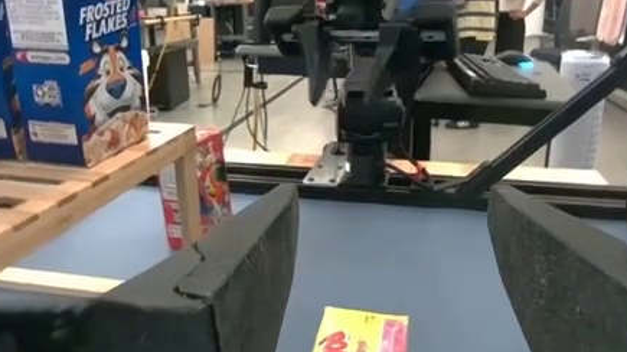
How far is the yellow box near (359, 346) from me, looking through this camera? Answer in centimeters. 20.1 centimetres.
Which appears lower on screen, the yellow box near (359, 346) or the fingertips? The yellow box near (359, 346).
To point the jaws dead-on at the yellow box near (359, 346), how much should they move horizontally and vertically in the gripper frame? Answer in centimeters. 0.7 centimetres to the left; 10.5 centimetres down.
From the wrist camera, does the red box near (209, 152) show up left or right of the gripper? Left.
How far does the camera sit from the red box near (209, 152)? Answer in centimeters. 52.2 centimetres.
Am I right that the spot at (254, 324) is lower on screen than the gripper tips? Yes.
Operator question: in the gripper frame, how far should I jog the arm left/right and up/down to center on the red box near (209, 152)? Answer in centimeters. 17.2 centimetres to the left; 15.4 centimetres down.
